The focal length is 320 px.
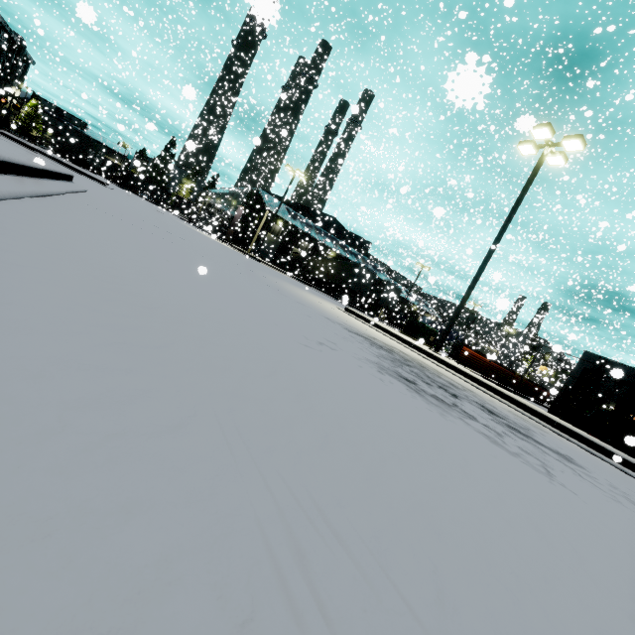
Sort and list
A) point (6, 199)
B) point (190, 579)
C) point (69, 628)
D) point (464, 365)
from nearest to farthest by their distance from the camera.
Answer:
point (69, 628) < point (190, 579) < point (6, 199) < point (464, 365)

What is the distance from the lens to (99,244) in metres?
3.11

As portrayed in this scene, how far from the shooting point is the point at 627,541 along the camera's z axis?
2160mm

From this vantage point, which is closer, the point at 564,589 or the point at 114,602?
the point at 114,602

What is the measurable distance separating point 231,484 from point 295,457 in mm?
325

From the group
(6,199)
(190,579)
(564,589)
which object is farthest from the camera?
(6,199)

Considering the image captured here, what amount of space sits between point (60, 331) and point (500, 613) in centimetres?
175

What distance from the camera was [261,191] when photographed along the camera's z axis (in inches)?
1577

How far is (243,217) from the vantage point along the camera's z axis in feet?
135

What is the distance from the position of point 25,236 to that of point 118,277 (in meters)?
0.61

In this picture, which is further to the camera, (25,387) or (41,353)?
(41,353)

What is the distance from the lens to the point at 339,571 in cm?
79

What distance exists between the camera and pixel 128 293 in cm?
208

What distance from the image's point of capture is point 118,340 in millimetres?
1397

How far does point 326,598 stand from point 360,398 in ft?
5.61

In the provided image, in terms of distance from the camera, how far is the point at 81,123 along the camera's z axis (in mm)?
79812

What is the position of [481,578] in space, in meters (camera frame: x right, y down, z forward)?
(0.53, 0.85, 1.03)

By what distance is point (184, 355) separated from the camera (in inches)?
61.5

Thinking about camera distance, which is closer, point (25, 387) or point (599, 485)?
point (25, 387)

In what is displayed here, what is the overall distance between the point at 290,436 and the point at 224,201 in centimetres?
5662

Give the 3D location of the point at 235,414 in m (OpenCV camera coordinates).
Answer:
(-0.33, 0.39, 1.29)

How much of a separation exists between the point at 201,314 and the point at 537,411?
9377mm

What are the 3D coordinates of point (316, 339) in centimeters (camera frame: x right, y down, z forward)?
(-2, 27, 383)
